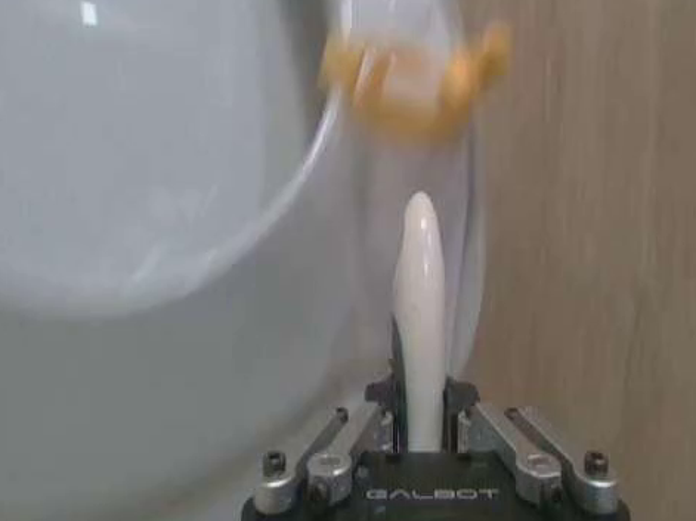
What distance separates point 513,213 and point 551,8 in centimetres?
17.2

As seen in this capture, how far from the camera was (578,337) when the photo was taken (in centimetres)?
45.7

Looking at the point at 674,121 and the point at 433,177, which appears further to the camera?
the point at 674,121

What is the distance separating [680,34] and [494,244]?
9.56 inches

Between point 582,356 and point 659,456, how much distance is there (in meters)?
0.093

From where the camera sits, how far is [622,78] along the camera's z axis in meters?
0.427

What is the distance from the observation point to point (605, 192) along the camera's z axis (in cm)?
43.9

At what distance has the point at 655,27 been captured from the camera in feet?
1.327

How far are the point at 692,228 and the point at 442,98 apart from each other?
0.306m

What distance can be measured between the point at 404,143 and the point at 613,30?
0.348 meters

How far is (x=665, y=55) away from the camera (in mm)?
397

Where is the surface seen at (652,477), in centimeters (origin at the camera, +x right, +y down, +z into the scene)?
(27.2, 14.6, 39.8)

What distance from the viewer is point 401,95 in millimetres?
202

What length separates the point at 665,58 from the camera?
39.7 cm

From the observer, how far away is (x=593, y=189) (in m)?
0.449

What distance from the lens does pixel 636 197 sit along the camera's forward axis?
415 mm

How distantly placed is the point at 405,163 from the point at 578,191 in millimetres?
321

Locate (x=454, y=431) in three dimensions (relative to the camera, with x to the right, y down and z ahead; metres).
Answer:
(0.036, 0.043, 0.158)

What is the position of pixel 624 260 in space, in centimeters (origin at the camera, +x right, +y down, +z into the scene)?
(26.1, 0.0, 42.2)

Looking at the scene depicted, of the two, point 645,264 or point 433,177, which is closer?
point 433,177
